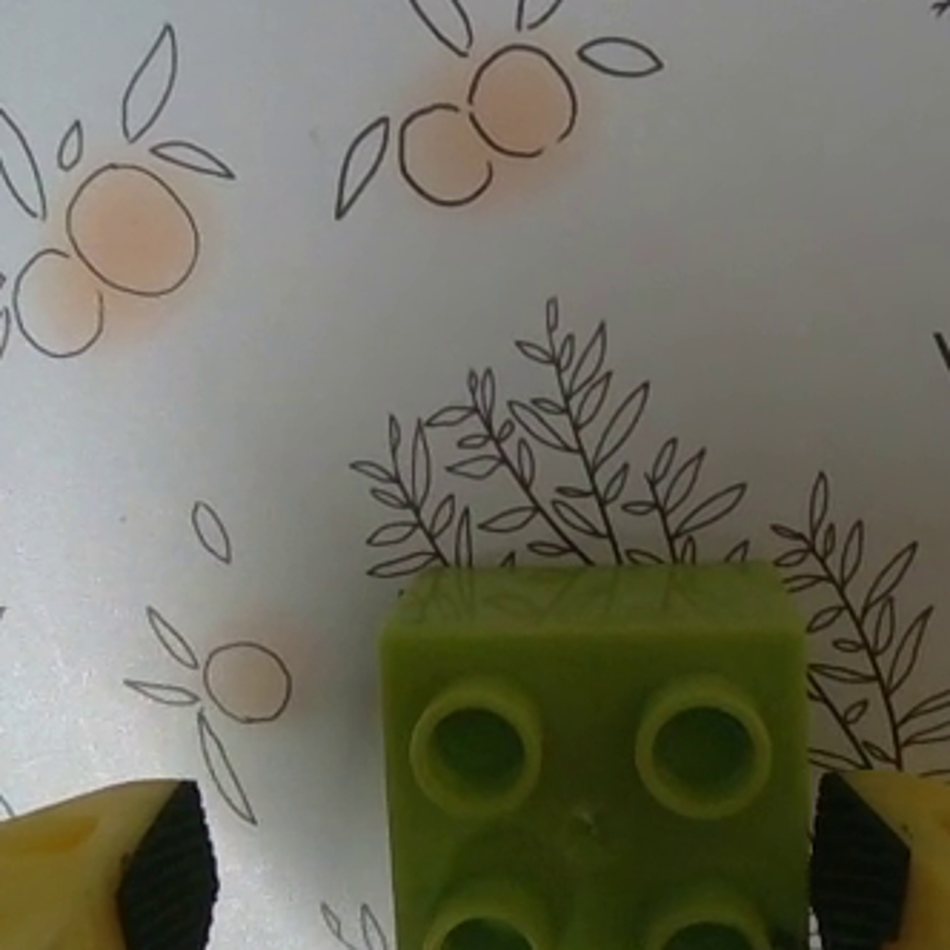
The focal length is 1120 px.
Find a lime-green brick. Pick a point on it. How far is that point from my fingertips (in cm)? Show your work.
Where the fingertips would meet: pixel (514, 828), depth ≈ 9.3 cm
Lime-green brick: pixel (590, 725), depth ≈ 8.2 cm
Ahead = object depth - fingertip depth = 8.2 - 9.3 = -1.1 cm
Right of the fingertips ≈ 0.5 cm
Down from the fingertips ≈ -1.2 cm
Distance = √(ahead² + right² + down²) = √((-1.1)² + 0.5² + (-1.2)²) = 1.7 cm
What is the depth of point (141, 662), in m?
0.106
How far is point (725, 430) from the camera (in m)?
0.097
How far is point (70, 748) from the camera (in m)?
0.108
